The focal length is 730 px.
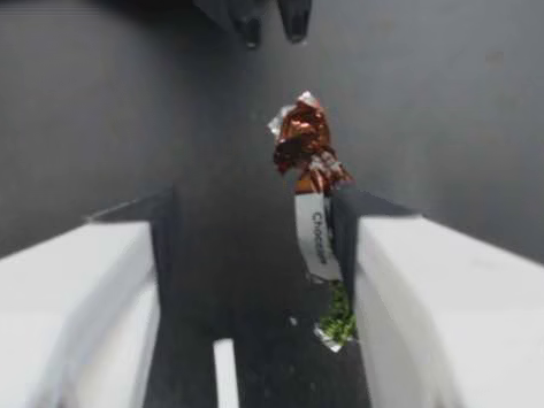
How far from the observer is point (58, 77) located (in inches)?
20.08

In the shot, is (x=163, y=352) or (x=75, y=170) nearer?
(x=163, y=352)

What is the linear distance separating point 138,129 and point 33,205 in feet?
0.272

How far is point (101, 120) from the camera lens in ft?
1.577

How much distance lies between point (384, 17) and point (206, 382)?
298 millimetres

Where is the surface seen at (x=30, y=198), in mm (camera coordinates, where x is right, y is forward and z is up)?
(-148, 443, 4)

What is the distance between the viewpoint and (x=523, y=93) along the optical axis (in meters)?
0.471

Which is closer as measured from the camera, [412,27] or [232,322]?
[232,322]

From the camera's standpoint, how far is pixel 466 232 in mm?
408

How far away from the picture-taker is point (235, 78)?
496mm

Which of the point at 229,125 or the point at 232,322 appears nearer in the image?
the point at 232,322

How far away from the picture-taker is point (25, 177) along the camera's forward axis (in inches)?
17.88

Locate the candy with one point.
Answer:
(307, 145)

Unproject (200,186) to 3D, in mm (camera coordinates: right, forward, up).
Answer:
(-43, 440, 10)

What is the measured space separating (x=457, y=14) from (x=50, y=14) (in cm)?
30.2

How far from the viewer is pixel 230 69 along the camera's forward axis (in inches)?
19.78

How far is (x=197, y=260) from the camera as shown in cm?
40.6

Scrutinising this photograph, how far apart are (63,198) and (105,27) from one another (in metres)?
0.162
